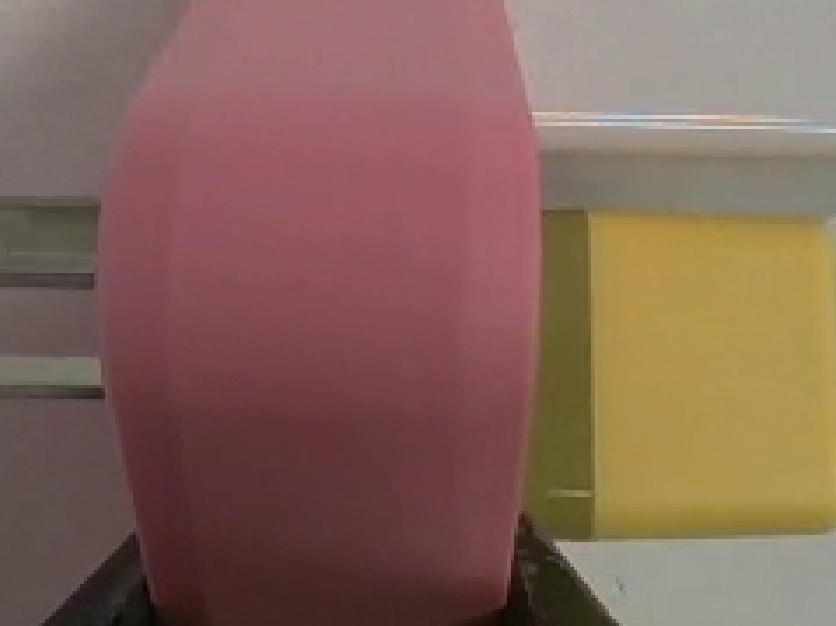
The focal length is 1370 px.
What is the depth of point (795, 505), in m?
0.166
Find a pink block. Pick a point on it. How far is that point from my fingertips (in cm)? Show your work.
Where the fingertips would meet: at (349, 534), depth: about 14.8 cm
Pink block: at (320, 211), depth: about 9.7 cm
Ahead = object depth - fingertip depth = 9.7 - 14.8 = -5.1 cm
Right of the fingertips: about 0.1 cm
Down from the fingertips: about -3.1 cm
Total distance = sqrt(ahead^2 + right^2 + down^2) = sqrt((-5.1)^2 + 0.1^2 + (-3.1)^2) = 6.0 cm
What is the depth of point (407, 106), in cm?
10.3
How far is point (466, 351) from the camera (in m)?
0.099
